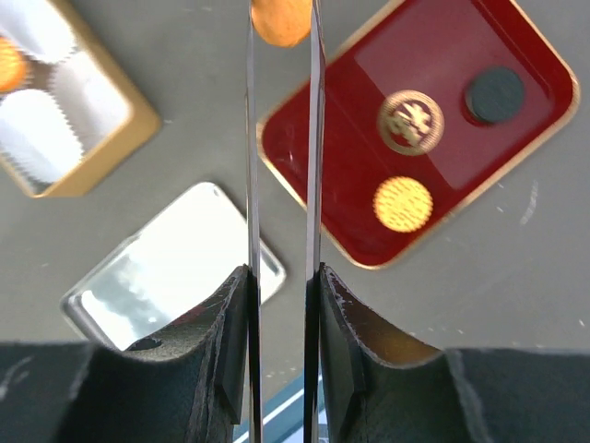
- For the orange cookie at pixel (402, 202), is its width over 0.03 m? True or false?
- True
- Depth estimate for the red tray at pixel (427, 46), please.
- About 0.314 m
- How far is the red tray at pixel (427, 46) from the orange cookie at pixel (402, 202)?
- About 0.139 m
